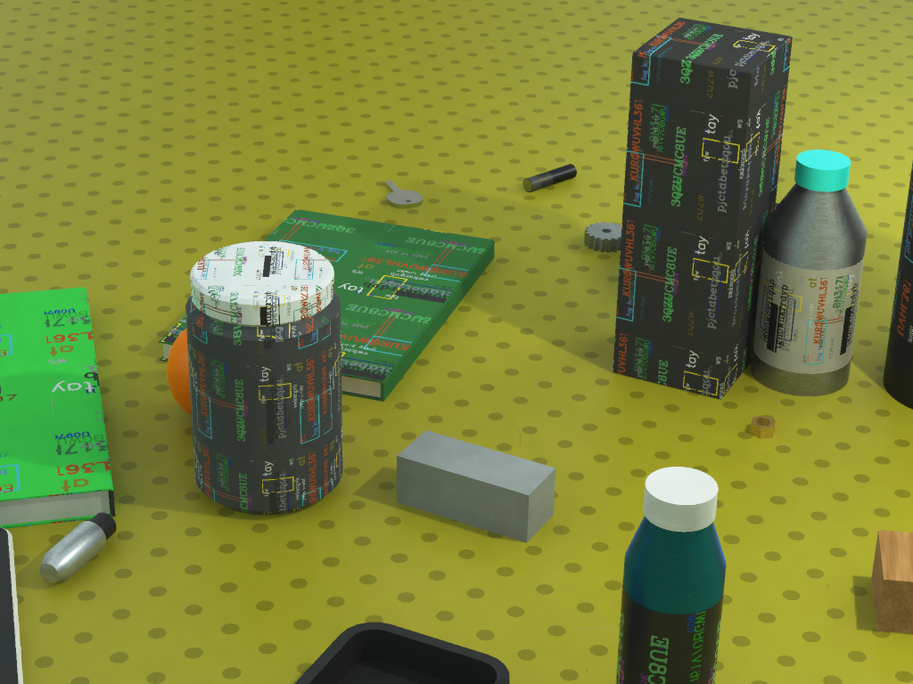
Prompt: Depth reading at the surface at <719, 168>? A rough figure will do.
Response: 41 inches from the camera.

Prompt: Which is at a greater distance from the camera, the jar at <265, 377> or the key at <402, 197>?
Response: That would be the key.

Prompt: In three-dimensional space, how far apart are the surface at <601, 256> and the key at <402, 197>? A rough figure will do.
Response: Estimated: 6 inches.

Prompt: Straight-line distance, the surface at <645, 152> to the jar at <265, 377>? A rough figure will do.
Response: They're about 10 inches apart.

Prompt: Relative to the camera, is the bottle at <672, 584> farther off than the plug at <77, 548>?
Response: no

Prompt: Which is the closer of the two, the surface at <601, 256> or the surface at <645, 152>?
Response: It looks like the surface at <645, 152> is nearer.

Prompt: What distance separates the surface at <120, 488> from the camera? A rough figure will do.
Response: The camera is 40 inches from the surface at <120, 488>.

